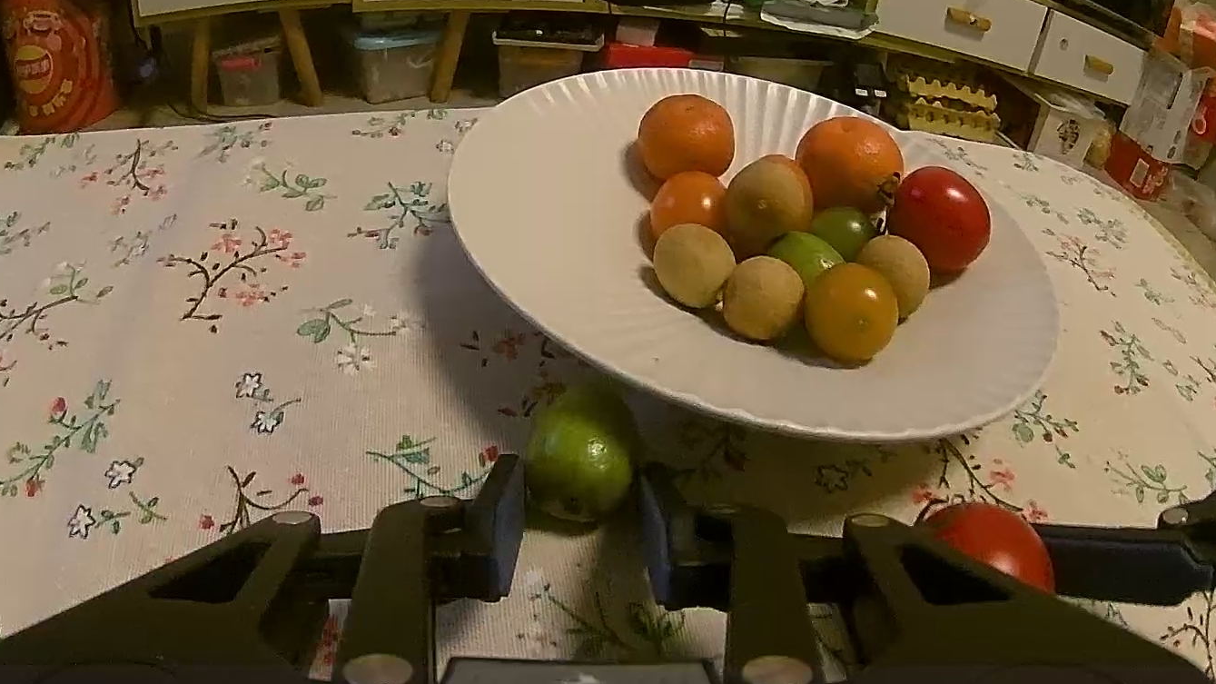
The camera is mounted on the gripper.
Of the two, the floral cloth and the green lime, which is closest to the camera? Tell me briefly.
The green lime, by the look of it.
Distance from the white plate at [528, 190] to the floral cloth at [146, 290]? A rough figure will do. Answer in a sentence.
My estimate is 0.14 m.
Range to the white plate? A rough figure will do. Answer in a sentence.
I'd estimate 0.22 m.
